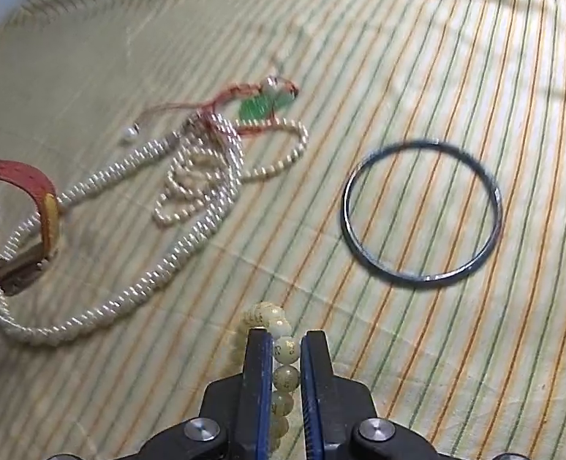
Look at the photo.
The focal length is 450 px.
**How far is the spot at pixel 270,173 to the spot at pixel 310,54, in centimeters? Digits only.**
8.6

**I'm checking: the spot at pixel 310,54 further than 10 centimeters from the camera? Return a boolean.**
True

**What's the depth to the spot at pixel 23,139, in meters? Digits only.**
0.284

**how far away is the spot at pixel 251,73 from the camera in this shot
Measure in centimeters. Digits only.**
25.6

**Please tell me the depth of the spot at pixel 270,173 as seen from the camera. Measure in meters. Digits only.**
0.217

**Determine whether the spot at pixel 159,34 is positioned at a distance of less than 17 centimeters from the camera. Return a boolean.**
False

